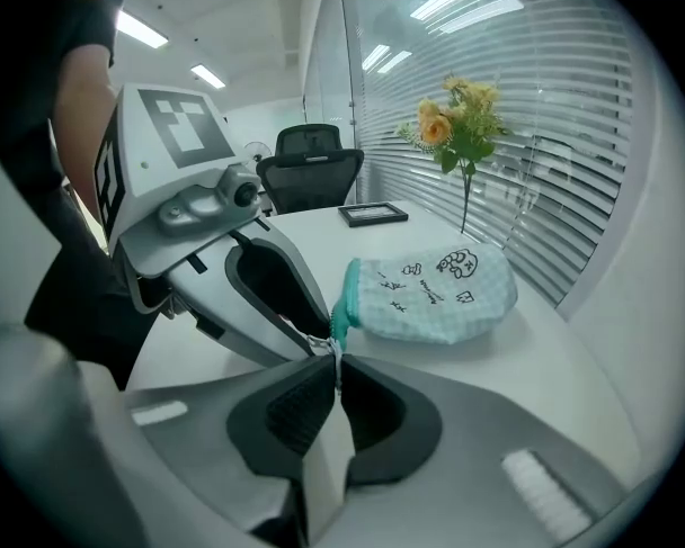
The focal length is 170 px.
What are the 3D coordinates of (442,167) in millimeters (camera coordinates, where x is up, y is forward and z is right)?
(166, 219, 156)

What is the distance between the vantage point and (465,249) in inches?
6.73

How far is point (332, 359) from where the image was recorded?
0.105 meters

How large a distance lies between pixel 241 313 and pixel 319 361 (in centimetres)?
5.4

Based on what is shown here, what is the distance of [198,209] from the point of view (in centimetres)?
7.0

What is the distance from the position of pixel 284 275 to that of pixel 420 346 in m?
0.148

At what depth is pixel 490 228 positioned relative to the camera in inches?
11.96

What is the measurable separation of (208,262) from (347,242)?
27.7cm

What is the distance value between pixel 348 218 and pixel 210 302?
370mm

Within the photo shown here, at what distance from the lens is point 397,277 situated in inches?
7.91

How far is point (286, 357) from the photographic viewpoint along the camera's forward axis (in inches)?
3.54

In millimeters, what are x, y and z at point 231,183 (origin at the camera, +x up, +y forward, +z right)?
(51, 80, -63)

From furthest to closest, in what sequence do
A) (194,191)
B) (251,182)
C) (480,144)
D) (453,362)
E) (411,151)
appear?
(411,151)
(480,144)
(453,362)
(251,182)
(194,191)

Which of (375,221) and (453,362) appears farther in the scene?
(375,221)

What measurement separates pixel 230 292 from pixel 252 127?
5.595 meters

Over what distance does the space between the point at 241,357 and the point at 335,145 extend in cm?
89.3

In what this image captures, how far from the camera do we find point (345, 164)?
77.5 cm

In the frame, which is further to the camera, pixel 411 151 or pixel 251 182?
pixel 411 151

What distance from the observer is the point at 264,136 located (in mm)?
3637

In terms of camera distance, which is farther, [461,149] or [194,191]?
[461,149]

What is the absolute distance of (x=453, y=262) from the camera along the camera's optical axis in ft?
0.580

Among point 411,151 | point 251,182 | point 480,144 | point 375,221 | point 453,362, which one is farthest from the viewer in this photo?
point 411,151

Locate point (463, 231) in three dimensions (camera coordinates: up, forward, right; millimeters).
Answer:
(105, 368, 301)
